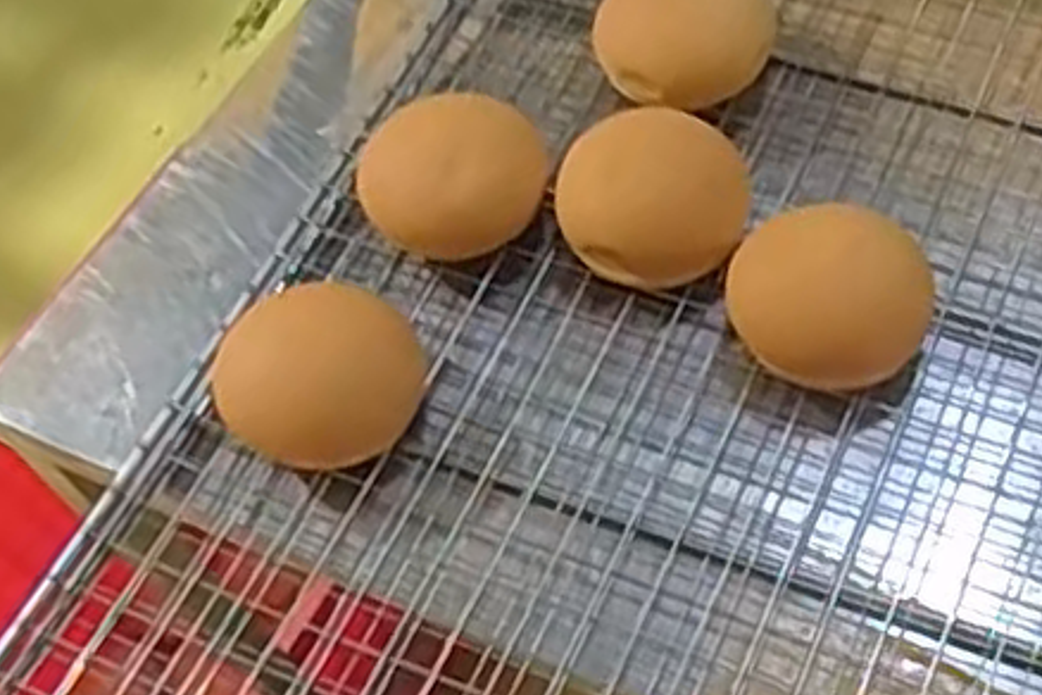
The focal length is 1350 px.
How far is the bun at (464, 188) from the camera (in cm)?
71.6
